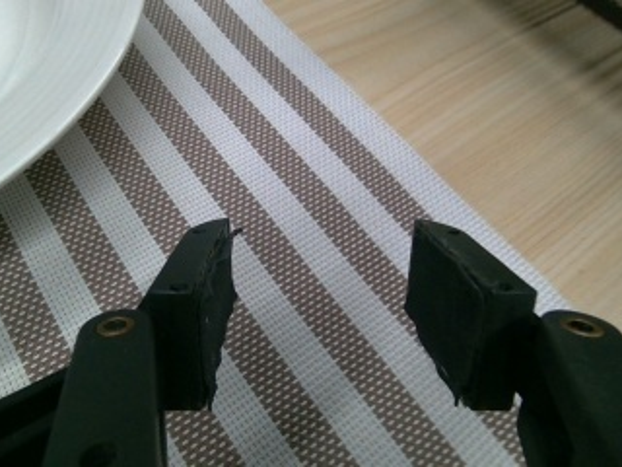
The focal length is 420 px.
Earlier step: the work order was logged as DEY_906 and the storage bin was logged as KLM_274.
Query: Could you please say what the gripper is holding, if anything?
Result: It isn't holding anything.
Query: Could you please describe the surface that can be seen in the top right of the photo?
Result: It is a light tan surface with a wood-grain pattern.
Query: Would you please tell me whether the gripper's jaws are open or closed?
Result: Open, with a gap between them.
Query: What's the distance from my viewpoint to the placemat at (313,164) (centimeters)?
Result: The camera is 14.6 cm from the placemat at (313,164).
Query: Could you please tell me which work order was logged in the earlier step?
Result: The work order was logged as DEY_906.
